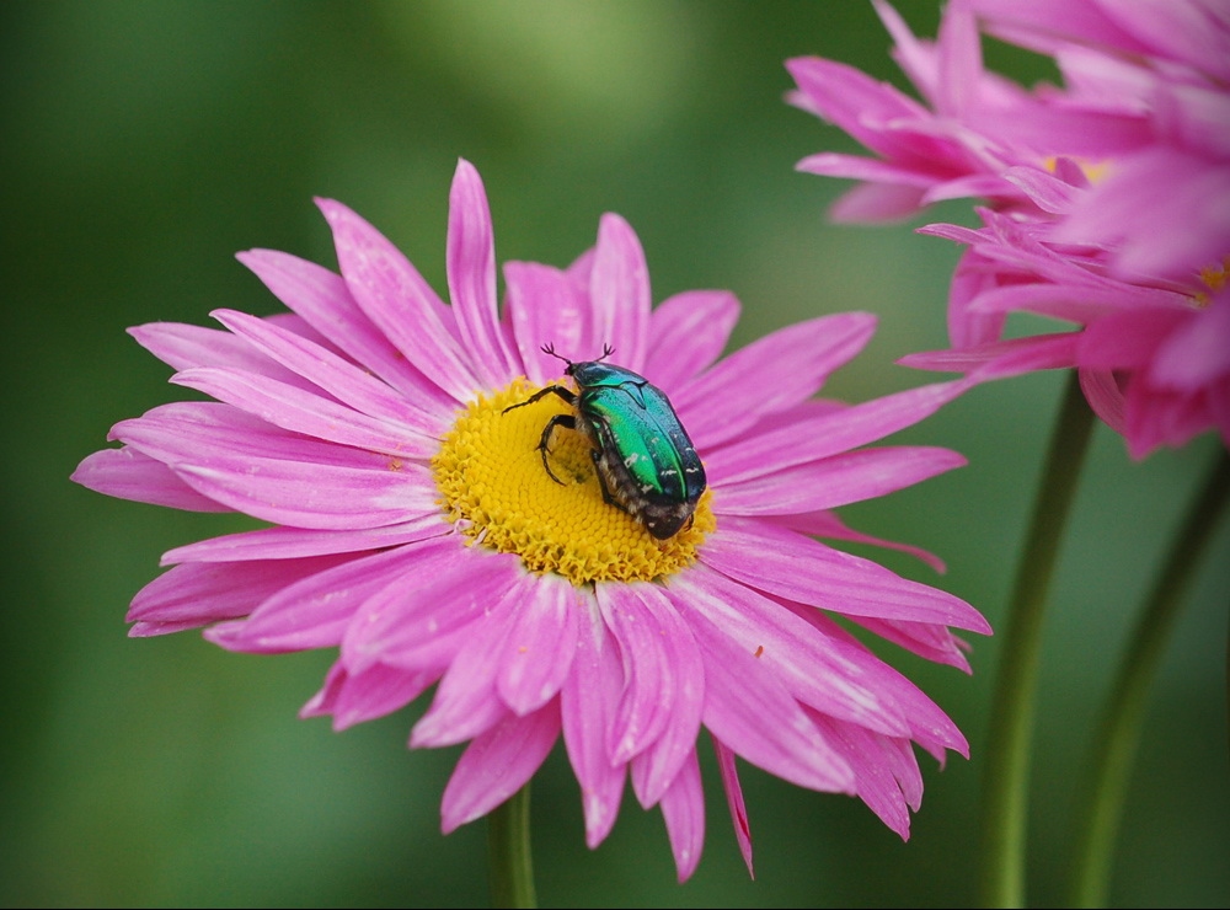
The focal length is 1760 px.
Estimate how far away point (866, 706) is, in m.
0.13
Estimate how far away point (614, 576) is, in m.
0.15
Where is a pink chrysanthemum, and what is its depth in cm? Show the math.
Pixel: (535, 549)
Edge pixels: (135, 333), (966, 665)
Apparent size = sqrt((966 - 135)^2 + (665 - 333)^2) = 895 px
Physical size ≈ 7.3 cm
Depth = focal length * physical size / apparent size = 1760 * 7.3 / 895 = 14.4 cm
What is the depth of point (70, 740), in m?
0.20
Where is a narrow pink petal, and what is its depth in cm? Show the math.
Pixel: (829, 578)
Edge pixels: (706, 541), (989, 625)
Apparent size = sqrt((989 - 706)^2 + (625 - 541)^2) = 295 px
Physical size ≈ 2.5 cm
Depth = focal length * physical size / apparent size = 1760 * 2.5 / 295 = 14.9 cm
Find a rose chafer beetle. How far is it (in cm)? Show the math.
Pixel: (630, 443)
Edge pixels: (549, 344), (689, 526)
Apparent size = sqrt((689 - 549)^2 + (526 - 344)^2) = 230 px
Physical size ≈ 2.0 cm
Depth = focal length * physical size / apparent size = 1760 * 2.0 / 230 = 15.3 cm
